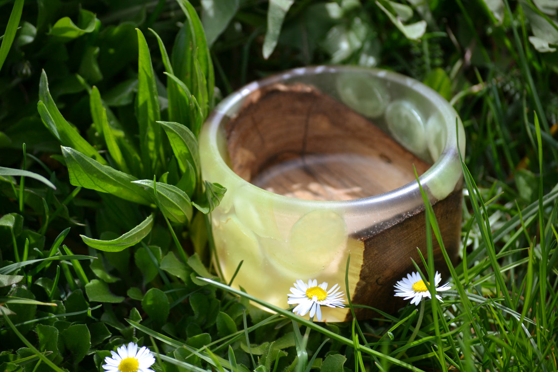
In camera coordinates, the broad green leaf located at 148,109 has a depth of 0.25 meters.
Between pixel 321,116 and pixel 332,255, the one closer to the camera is pixel 332,255.
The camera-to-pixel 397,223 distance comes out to 0.22 meters.
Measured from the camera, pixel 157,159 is 0.25 meters away.
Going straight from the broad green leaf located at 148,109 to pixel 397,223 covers 0.09 meters.
